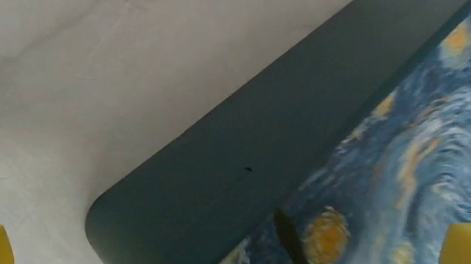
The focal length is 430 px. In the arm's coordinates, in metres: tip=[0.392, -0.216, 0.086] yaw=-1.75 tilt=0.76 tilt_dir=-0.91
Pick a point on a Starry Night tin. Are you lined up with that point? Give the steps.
Starry Night tin: pixel (287, 223)
Where the gripper would land, going straight down: (225, 247)
Error right in the image ≈ 0.009 m
Error up in the image ≈ 0.006 m
Image right, in the arm's axes = (cos(yaw), sin(yaw)) = (cos(-1.75), sin(-1.75)) = (-0.178, -0.984)
Image up, in the arm's axes = (-sin(yaw), cos(yaw)) = (0.984, -0.178)
Move = error right × image right + error up × image up = 0.009 × (-0.178, -0.984) + 0.006 × (0.984, -0.178) = (0.004, -0.010) m
New position = tip + move = (0.392, -0.216) + (0.004, -0.010) = (0.396, -0.226) m
Length of the move = √(0.004² + (-0.010)²) = 0.011 m
Lined up (within 0.02 m)? 0.011 < 0.02, so yes
